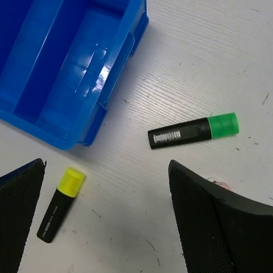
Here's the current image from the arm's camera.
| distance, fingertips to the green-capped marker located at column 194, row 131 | 15.4 centimetres |
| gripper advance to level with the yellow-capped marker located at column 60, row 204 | 3.5 centimetres |
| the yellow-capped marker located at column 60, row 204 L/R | left |
